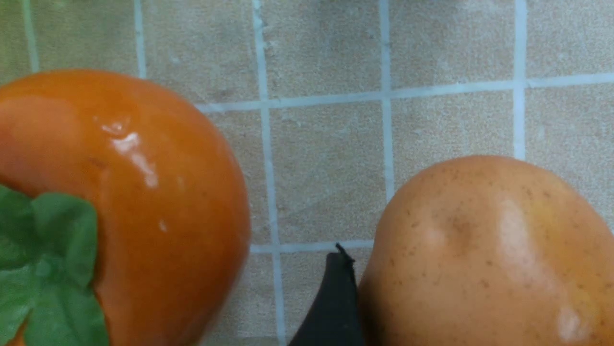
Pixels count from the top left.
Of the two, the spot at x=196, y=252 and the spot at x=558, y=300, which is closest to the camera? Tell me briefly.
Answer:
Closer: the spot at x=558, y=300
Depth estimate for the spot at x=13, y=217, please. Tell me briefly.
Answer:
Close to 9.6 centimeters.
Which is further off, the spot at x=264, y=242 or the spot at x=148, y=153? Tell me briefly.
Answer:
The spot at x=264, y=242.
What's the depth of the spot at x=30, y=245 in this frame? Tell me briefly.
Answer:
I'd estimate 9.8 centimeters.
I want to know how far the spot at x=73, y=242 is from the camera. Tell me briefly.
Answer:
It's about 9.3 centimeters away.
